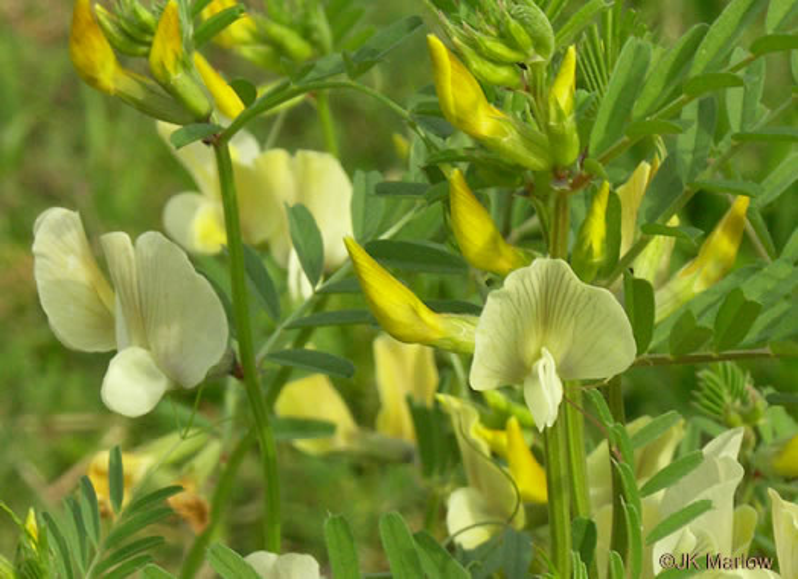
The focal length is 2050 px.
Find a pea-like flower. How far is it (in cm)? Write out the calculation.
Position in the image: (130, 310)
Opposite edges: (35, 223), (204, 377)
Apparent size = sqrt((204 - 35)**2 + (377 - 223)**2) = 229 px
Actual size ~ 2.9 cm
Depth = focal length * actual size / apparent size = 2050 * 2.9 / 229 = 26.0 cm
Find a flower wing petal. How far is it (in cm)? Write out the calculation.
Position in the image: (178, 311)
Opposite edges: (151, 232), (200, 380)
Apparent size = sqrt((200 - 151)**2 + (380 - 232)**2) = 156 px
Actual size ~ 2.0 cm
Depth = focal length * actual size / apparent size = 2050 * 2.0 / 156 = 26.3 cm
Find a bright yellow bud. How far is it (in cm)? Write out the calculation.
Position in the image: (483, 113)
Opposite edges: (427, 44), (545, 169)
Apparent size = sqrt((545 - 427)**2 + (169 - 44)**2) = 172 px
Actual size ~ 2.0 cm
Depth = focal length * actual size / apparent size = 2050 * 2.0 / 172 = 23.8 cm
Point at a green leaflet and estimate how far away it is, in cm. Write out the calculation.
Position in the image: (620, 95)
Opposite edges: (596, 156), (641, 40)
Apparent size = sqrt((641 - 596)**2 + (156 - 40)**2) = 124 px
Actual size ~ 1.5 cm
Depth = focal length * actual size / apparent size = 2050 * 1.5 / 124 = 24.8 cm
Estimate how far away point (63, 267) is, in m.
0.27
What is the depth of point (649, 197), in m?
0.26
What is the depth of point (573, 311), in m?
0.24
